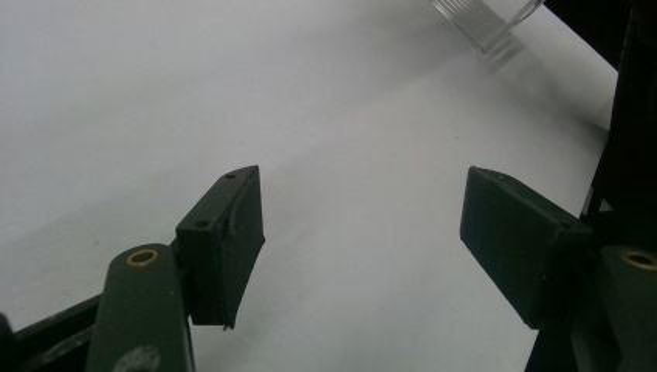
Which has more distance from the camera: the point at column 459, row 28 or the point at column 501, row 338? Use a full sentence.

Of the point at column 501, row 338 and the point at column 459, row 28, the more remote from the camera is the point at column 459, row 28.

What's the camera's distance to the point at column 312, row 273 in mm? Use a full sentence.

Seen from the camera, the point at column 312, row 273 lies at a depth of 160 millimeters.

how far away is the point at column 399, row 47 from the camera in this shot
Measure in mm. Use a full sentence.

The camera sees the point at column 399, row 47 at a depth of 276 millimeters.

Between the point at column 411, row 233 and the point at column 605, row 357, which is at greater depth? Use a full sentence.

For the point at column 411, row 233 versus the point at column 605, row 357, the deeper object is the point at column 411, row 233.

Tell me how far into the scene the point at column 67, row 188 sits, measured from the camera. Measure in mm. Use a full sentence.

The distance between the lens and the point at column 67, row 188 is 137 millimeters.

